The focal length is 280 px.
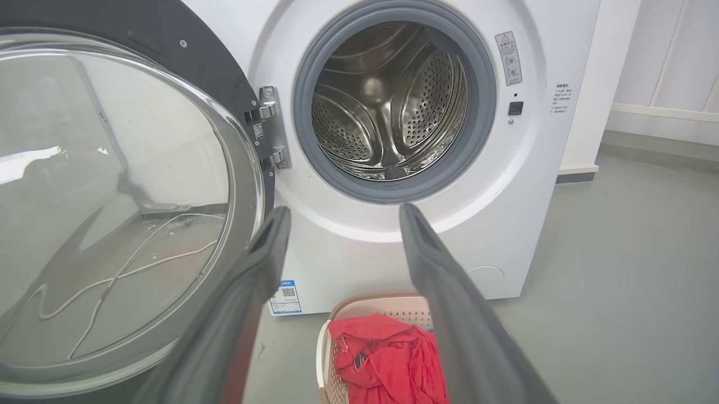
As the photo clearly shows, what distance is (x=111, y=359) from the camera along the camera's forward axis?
24.4cm

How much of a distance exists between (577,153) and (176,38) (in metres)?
1.39

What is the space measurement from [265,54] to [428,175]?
35.1 centimetres

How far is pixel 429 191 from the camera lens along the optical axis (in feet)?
1.75

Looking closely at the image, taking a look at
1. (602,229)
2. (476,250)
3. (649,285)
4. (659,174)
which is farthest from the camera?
(659,174)

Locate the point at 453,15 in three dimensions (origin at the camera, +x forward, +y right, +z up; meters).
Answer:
(0.396, 0.142, 0.263)

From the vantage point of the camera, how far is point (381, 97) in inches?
31.69

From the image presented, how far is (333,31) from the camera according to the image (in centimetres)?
40.9

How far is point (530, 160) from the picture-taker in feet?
1.60

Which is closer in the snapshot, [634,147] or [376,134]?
[376,134]

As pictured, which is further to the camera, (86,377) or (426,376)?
(426,376)

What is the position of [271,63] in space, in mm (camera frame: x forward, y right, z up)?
(428, -133, 205)

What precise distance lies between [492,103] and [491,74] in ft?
0.16

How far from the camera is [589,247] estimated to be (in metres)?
0.83

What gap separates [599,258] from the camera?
77.8 centimetres

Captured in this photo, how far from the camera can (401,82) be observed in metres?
0.78

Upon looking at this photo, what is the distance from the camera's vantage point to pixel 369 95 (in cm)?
80.1

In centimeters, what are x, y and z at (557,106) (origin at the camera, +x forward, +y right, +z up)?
(44.3, 33.2, 14.5)

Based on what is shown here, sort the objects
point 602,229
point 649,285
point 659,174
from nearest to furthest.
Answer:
1. point 649,285
2. point 602,229
3. point 659,174

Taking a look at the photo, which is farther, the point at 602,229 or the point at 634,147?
the point at 634,147

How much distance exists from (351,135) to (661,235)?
3.433 ft

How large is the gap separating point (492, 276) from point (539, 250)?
324mm

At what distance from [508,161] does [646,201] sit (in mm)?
976
